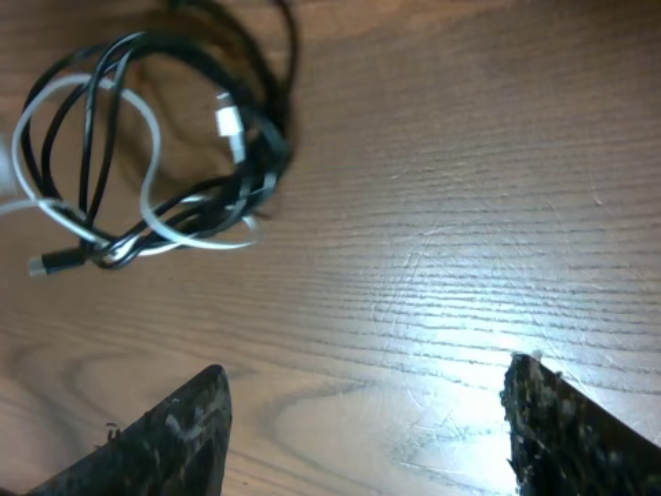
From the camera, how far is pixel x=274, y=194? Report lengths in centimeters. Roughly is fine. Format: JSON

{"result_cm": 25}

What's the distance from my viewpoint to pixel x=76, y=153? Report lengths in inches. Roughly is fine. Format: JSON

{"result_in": 12}

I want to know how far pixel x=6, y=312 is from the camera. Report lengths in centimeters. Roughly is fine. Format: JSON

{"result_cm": 42}

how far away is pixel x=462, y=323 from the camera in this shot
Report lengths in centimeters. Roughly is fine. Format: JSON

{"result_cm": 22}

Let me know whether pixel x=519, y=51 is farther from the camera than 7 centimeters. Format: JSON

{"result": true}

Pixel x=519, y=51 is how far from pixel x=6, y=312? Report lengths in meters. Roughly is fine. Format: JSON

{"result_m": 0.46}

